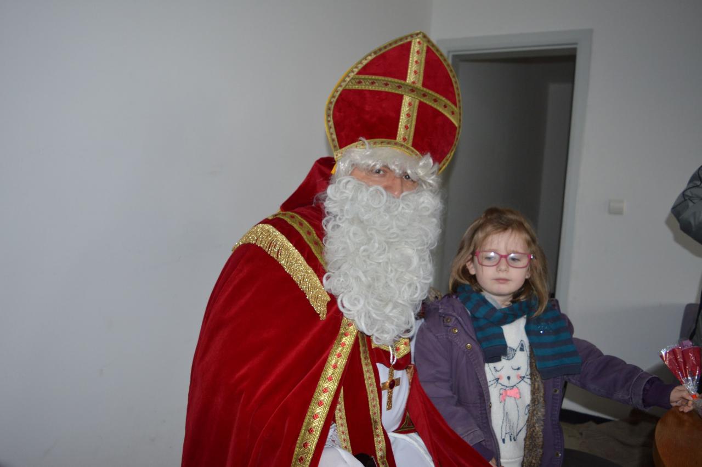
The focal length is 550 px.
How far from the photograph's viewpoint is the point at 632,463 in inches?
127

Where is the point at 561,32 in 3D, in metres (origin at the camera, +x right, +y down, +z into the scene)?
(1.48, -1.41, 3.85)

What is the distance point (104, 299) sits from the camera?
2.06m

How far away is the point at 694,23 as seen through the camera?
3.48m

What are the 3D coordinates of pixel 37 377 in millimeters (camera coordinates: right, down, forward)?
(-1066, 488, 1856)

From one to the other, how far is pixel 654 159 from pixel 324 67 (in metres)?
2.26

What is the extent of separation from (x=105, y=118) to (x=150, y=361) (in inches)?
39.5

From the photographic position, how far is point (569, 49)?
12.9ft

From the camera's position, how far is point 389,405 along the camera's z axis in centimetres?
167

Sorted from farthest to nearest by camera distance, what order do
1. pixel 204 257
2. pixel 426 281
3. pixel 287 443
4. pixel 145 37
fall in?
pixel 204 257, pixel 145 37, pixel 426 281, pixel 287 443

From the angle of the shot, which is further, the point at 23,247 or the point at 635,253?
the point at 635,253

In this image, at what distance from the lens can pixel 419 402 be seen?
5.67ft

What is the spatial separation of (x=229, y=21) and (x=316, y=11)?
2.35 feet

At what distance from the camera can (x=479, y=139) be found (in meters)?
4.98

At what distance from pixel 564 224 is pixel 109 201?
309 cm

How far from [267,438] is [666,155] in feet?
11.0

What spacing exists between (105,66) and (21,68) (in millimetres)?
295

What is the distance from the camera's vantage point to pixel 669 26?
354 cm

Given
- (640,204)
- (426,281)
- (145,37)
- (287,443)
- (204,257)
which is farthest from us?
(640,204)

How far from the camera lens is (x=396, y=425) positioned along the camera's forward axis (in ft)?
5.74

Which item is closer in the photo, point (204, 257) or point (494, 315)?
point (494, 315)

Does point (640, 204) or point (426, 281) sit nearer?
point (426, 281)

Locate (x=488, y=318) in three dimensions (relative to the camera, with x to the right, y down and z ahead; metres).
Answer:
(0.46, 0.28, 1.81)
